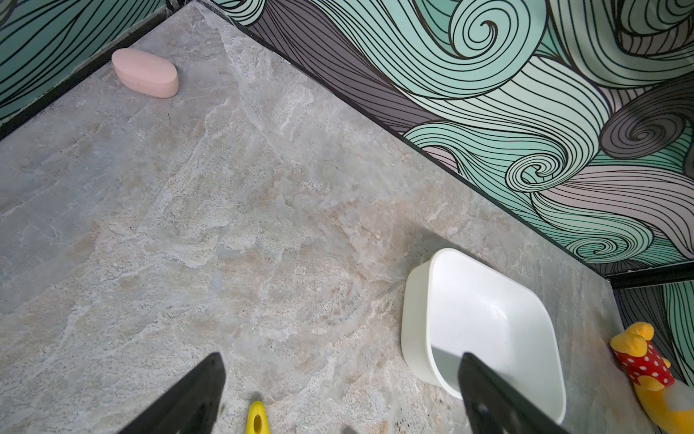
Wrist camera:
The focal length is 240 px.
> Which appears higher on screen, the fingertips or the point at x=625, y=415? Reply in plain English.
In the camera image, the fingertips appear higher than the point at x=625, y=415.
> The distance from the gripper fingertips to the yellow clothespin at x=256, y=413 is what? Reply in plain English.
The gap from the gripper tips to the yellow clothespin at x=256, y=413 is around 18.6 cm.
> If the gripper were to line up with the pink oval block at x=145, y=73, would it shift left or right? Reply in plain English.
Compared with the jaws, the pink oval block at x=145, y=73 is off to the left.
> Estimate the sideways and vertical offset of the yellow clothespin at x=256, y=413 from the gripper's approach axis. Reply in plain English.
Aligning the claw with the yellow clothespin at x=256, y=413 in the gripper's own frame takes 7.8 cm left and 15.8 cm down.
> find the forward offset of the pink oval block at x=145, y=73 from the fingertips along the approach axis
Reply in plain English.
The axial distance from the jaws to the pink oval block at x=145, y=73 is 25.4 cm.
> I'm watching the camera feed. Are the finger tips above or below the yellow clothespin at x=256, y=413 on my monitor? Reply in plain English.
In the picture, the finger tips are above the yellow clothespin at x=256, y=413.
